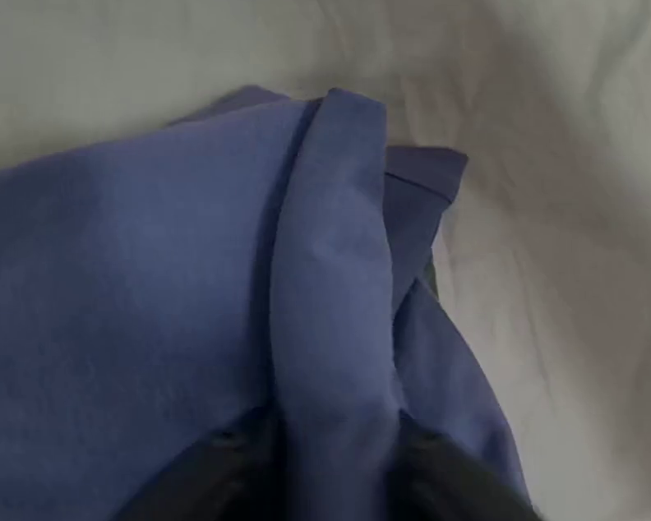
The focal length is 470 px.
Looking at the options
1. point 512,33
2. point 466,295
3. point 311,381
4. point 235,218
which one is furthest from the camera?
point 512,33

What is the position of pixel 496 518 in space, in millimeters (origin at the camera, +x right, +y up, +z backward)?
(27, -42, -65)

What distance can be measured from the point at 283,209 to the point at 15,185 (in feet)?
0.286

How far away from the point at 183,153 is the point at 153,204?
0.019 metres

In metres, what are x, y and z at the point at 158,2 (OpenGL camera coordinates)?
(-0.068, 0.102, -0.161)

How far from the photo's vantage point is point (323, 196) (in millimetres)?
134

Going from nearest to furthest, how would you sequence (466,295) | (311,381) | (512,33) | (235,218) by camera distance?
(311,381) < (235,218) < (466,295) < (512,33)

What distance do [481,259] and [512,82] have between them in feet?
0.264

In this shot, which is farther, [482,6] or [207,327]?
[482,6]

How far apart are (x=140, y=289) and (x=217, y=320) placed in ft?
0.077

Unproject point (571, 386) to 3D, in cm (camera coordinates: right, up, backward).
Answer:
(9.2, -4.9, -15.7)

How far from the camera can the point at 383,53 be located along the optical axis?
0.171 metres

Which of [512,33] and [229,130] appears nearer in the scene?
[229,130]

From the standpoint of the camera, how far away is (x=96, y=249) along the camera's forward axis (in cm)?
12.4

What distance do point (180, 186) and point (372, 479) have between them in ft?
0.316

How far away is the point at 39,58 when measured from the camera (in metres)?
0.149

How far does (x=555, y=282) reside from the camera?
0.538ft

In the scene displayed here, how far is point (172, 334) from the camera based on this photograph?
12.5 cm

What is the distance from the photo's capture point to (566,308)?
16.3 cm

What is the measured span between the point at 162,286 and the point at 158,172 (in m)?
0.035

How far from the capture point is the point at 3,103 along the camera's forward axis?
14.4cm

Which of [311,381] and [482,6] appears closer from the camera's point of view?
[311,381]

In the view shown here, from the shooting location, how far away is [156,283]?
12.6cm
